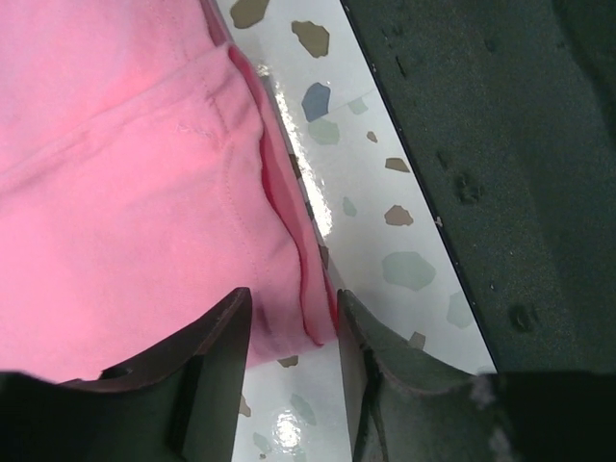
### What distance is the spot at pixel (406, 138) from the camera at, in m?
0.146

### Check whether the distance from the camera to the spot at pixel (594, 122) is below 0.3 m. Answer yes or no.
yes

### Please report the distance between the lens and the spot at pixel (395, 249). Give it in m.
0.152

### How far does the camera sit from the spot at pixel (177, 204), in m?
0.173

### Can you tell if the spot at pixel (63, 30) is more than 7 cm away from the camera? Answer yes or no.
yes

